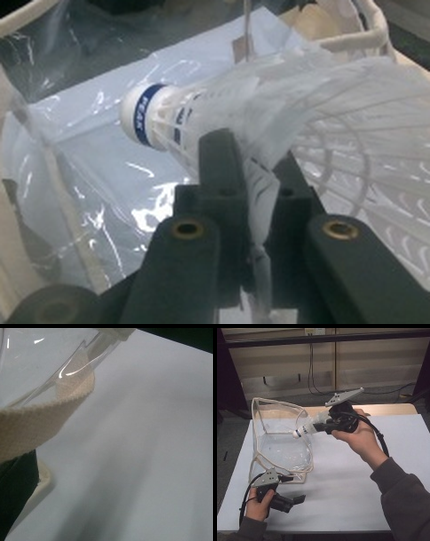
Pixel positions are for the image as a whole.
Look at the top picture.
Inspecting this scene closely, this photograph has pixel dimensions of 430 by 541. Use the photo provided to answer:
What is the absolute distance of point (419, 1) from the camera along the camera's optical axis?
1.744 m

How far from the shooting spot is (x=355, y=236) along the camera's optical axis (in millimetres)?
68

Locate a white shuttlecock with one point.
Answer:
(329,138)

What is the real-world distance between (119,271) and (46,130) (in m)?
0.179

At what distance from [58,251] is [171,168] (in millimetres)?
122

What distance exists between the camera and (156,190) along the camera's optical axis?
1.229ft

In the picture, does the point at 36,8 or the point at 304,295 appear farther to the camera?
the point at 36,8

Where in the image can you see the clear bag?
(49, 146)

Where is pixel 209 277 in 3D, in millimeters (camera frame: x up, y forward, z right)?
(-16, 58, -1)

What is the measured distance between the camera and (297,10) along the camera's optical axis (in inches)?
12.69

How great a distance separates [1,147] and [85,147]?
0.489 feet

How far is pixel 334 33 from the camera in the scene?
27.3 centimetres

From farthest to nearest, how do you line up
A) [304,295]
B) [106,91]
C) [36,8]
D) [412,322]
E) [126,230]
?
[106,91] > [126,230] > [36,8] > [304,295] > [412,322]

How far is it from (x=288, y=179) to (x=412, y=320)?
1.48 inches

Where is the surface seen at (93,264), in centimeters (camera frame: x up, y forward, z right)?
(-8.0, 32.4, -9.6)

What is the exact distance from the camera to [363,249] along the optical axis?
64mm

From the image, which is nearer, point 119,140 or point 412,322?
point 412,322

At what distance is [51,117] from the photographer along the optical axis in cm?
43.0

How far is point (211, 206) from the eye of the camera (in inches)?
3.03
